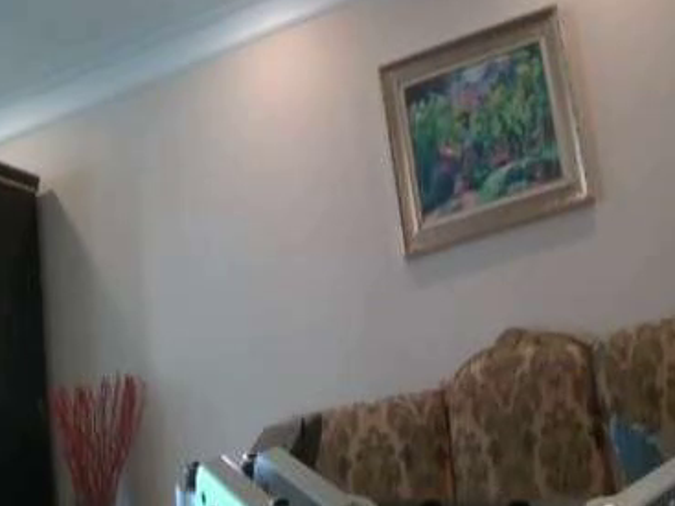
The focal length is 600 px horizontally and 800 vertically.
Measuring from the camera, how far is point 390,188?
8.448ft

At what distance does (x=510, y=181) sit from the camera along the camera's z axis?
240.6cm

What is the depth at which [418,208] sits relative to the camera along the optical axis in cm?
252.6

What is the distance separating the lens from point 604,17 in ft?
7.632

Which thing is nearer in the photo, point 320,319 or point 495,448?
point 495,448

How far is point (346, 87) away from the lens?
271.0 centimetres

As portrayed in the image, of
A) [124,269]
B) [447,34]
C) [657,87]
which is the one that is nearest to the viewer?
[657,87]

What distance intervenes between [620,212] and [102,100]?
2533 mm

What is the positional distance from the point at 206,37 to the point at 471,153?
138.0 centimetres

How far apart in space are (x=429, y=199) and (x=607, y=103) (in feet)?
2.591

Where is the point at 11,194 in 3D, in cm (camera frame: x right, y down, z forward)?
(-152.8, -21.4, 311.7)

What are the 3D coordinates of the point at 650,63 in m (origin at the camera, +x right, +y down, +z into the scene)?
(1.260, -0.575, 2.240)

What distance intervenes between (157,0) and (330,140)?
3.205 feet

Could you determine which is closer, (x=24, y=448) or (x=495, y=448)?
(x=495, y=448)

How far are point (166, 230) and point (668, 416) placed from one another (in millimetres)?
2237

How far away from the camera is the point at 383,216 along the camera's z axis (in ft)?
8.441

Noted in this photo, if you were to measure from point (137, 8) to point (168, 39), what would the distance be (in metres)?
0.171

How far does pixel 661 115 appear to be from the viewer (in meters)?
2.206

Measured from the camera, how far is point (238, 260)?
280.1 cm

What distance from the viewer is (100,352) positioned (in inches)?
118.37

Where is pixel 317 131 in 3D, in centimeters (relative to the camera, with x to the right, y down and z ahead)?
(-7.8, -41.2, 273.6)

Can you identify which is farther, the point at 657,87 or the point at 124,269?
the point at 124,269

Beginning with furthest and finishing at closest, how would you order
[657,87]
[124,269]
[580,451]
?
1. [124,269]
2. [657,87]
3. [580,451]
